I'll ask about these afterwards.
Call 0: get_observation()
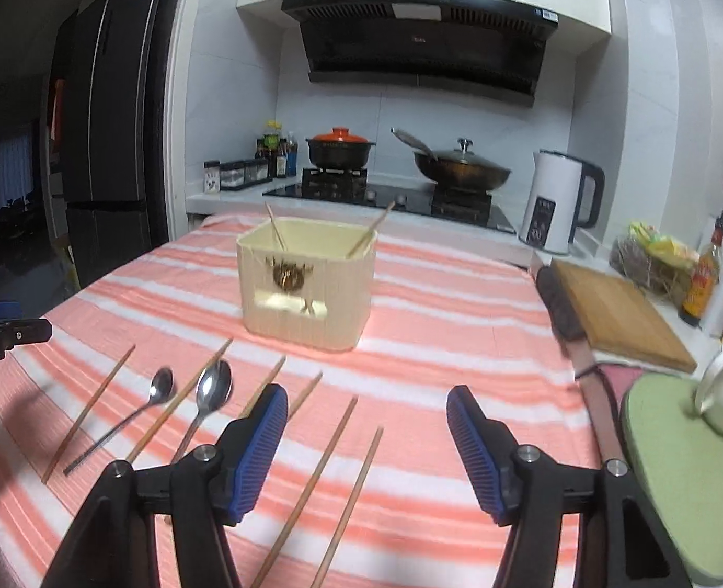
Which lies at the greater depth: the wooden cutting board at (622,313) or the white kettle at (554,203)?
The white kettle
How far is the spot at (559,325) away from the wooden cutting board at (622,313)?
117 millimeters
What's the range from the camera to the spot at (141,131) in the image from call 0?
775 millimeters
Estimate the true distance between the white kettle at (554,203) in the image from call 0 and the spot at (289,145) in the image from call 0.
1053 millimeters
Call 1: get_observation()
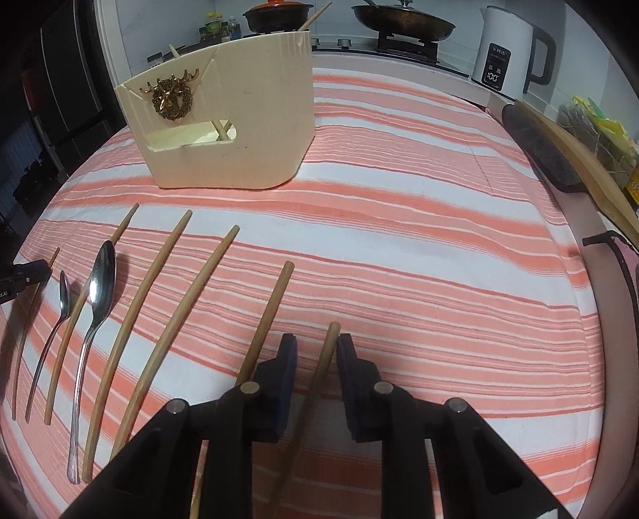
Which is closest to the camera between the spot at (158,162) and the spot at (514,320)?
The spot at (514,320)
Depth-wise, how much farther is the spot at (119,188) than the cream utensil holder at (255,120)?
82 millimeters
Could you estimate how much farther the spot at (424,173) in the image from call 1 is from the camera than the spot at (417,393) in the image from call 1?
89 millimeters
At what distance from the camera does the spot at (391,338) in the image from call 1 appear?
124 millimeters
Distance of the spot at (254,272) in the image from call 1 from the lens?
149 millimeters
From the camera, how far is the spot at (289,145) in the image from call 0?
1238 millimeters
